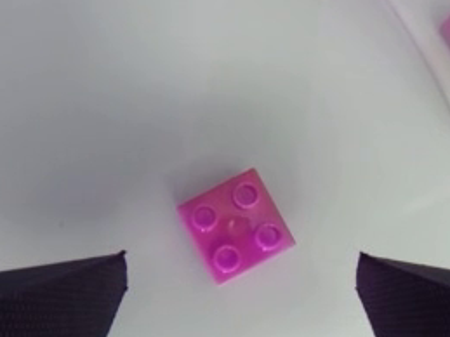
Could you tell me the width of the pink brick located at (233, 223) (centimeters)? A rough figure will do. approx. 3 centimeters
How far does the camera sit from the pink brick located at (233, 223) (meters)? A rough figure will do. approx. 0.13 meters
